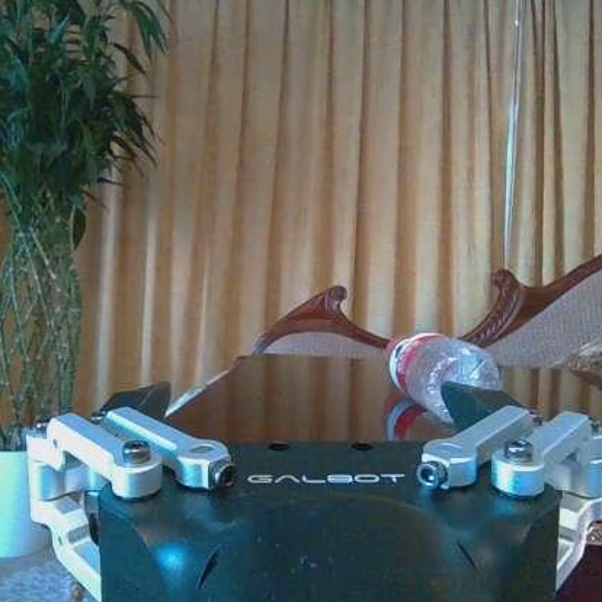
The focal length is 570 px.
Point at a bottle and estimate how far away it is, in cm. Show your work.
Position in the image: (426, 361)
Opposite edges: (405, 392), (472, 346)
Size in pixels = √((472 − 405)² + (392 − 346)²) = 81 px
Actual size ≈ 7.1 cm
Distance = focal length × actual size ÷ size in pixels = 570 × 7.1 ÷ 81 = 50.0 cm
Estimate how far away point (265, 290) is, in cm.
251.0
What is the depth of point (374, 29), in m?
2.507
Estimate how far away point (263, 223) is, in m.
2.519
